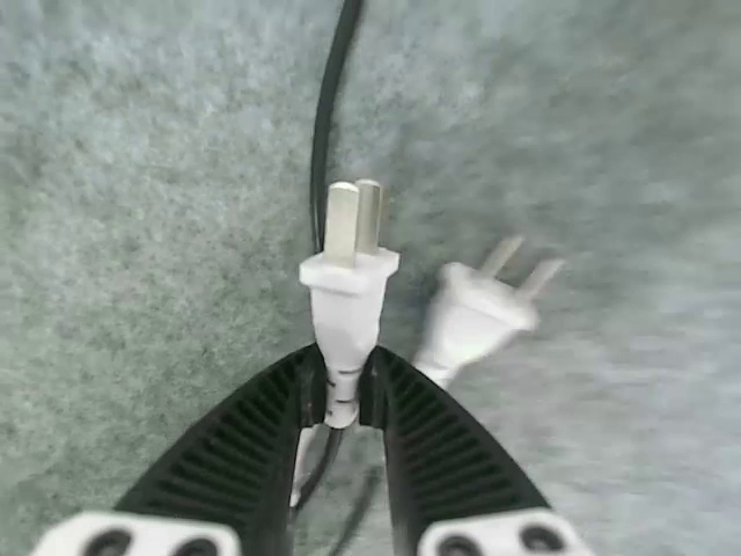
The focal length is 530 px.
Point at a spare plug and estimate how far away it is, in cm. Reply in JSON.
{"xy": [475, 320], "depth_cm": 13.9}
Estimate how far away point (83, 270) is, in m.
0.14
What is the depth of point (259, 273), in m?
0.14
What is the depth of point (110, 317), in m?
0.14
